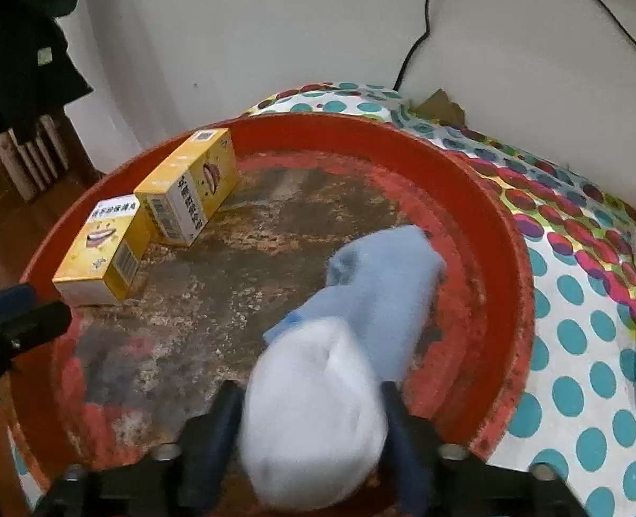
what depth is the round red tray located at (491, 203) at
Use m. 0.175 metres
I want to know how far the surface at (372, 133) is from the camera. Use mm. 257 millimetres
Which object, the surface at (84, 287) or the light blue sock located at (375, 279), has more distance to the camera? the surface at (84, 287)
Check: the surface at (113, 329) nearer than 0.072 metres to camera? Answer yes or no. no
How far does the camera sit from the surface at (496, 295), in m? 0.156 metres
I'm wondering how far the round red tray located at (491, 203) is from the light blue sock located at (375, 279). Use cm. 9.9 centimetres
